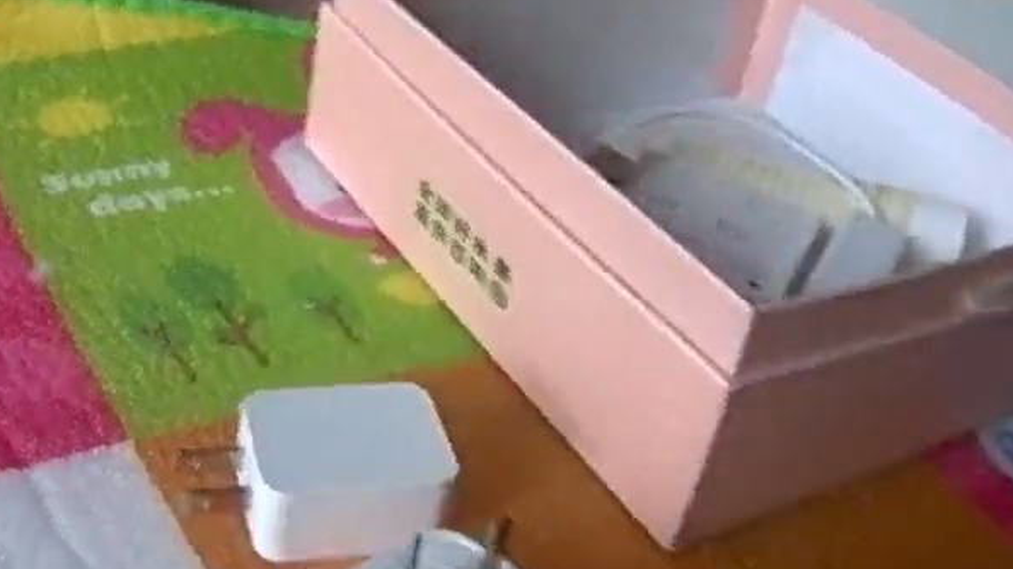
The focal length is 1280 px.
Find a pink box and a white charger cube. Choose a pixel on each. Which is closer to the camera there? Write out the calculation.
Pink box: at (463, 94), depth ≈ 33.0 cm
White charger cube: at (350, 471), depth ≈ 26.9 cm
Depths: 26.9 < 33.0
Answer: white charger cube
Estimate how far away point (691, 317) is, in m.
0.274
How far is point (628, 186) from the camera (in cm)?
38.1
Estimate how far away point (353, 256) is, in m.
0.372
